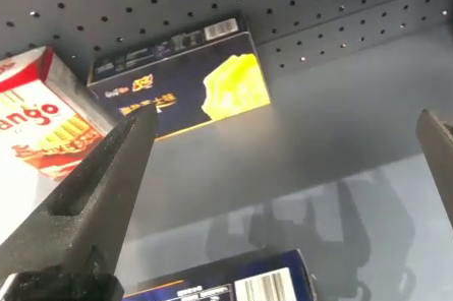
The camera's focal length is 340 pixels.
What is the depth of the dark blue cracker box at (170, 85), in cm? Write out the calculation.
Physical size ≈ 16.0 cm
Edge pixels: (103, 107), (257, 57)
Apparent size = sqrt((257 - 103)^2 + (107 - 57)^2) = 162 px
Distance = focal length * physical size / apparent size = 340 * 16.0 / 162 = 33.6 cm
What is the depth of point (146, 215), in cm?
33.7
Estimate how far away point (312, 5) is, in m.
0.343
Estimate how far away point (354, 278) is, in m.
0.266
